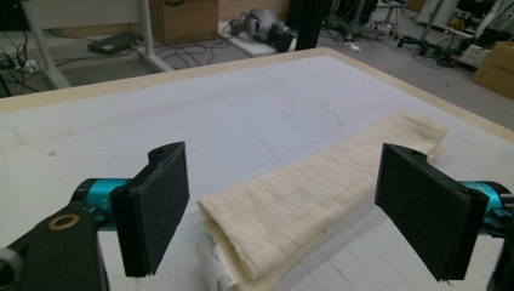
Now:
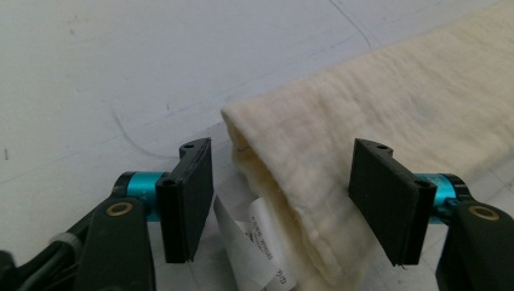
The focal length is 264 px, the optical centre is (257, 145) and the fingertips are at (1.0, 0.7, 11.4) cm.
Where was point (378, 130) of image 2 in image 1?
[281, 204]
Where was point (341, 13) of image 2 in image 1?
[264, 147]
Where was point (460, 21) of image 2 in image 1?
[325, 149]
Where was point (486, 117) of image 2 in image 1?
[332, 194]
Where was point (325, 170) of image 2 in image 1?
[251, 225]
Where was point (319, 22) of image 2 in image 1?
[252, 152]
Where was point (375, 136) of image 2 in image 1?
[279, 207]
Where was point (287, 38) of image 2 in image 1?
[234, 163]
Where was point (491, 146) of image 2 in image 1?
[335, 208]
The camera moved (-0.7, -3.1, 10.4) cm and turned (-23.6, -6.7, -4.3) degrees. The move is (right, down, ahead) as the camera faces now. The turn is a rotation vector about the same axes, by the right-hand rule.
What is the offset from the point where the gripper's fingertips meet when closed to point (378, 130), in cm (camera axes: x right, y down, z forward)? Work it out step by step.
In image 1: (281, 204)
Lens distortion: small
With the camera's turn undone = (281, 204) rotated by (23.6, 6.7, 4.3) degrees = (312, 97)
Parallax in x = 312 − 378 = -66 px
Pixels from centre = 312 − 257 = 55 px
Depth = (focal length × move right − pixels from centre × move ahead) / parallax = (264 × (-0.7) − 55 × 10.4) / (-66) = (-184.8 − 572) / (-66) = -756.8 / (-66) = 11.5 cm
Right of the camera = (x − centre x) × depth / focal length = (378 − 257) × 11.5 / 264 = 5.3 cm
Down from the camera = (y − centre y) × depth / focal length = (130 − 145) × 11.5 / 264 = -0.7 cm
Offset = (right, down, depth) − fingertips = (5.3, -0.7, 11.5) − (1.0, 0.7, 11.4) = (4.3, -1.4, 0.1) cm
Is that point where the fingertips would close? maybe
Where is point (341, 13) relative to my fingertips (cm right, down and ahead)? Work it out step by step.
In image 1: (264, 147)
Lens distortion: small
With the camera's turn undone = (264, 147) rotated by (23.6, 6.7, 4.3) degrees = (302, 33)
Parallax in x = 302 − 341 = -39 px
Pixels from centre = 302 − 257 = 45 px
Depth = (focal length × move right − pixels from centre × move ahead) / parallax = (264 × (-0.7) − 45 × 10.4) / (-39) = (-184.8 − 468) / (-39) = -652.8 / (-39) = 16.7 cm
Right of the camera = (x − centre x) × depth / focal length = (341 − 257) × 16.7 / 264 = 5.3 cm
Down from the camera = (y − centre y) × depth / focal length = (13 − 145) × 16.7 / 264 = -8.3 cm
Offset = (right, down, depth) − fingertips = (5.3, -8.3, 16.7) − (1.0, 0.7, 11.4) = (4.3, -9.0, 5.3) cm
Is that point where the fingertips would close? no
